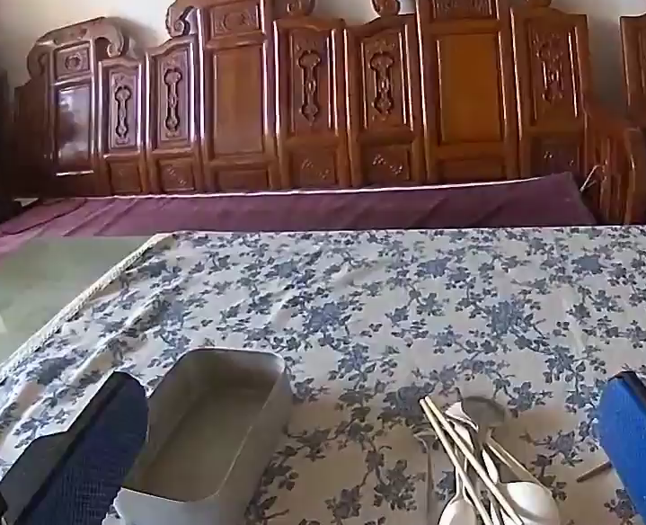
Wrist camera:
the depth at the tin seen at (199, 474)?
48.0 centimeters, roughly.
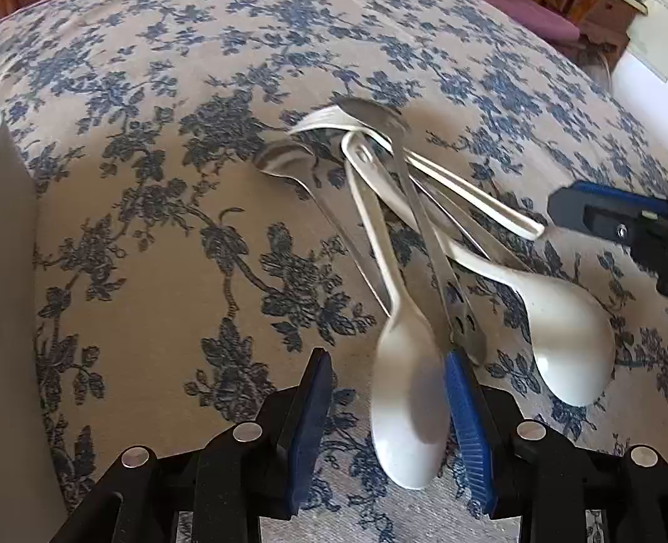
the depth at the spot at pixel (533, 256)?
17.7 centimeters, roughly.
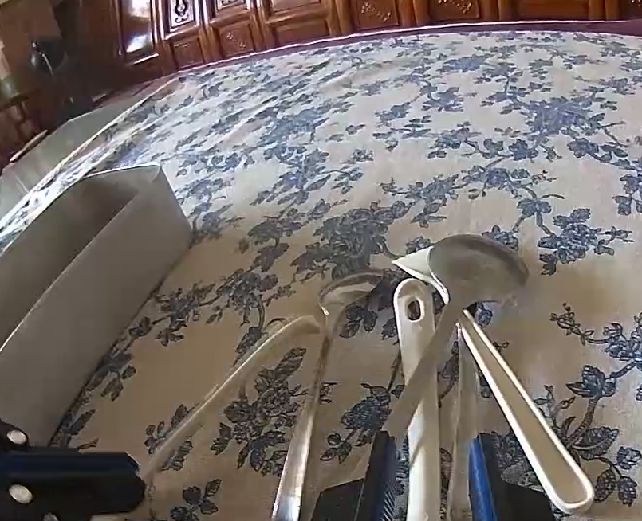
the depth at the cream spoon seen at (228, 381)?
21.0 centimeters, roughly.
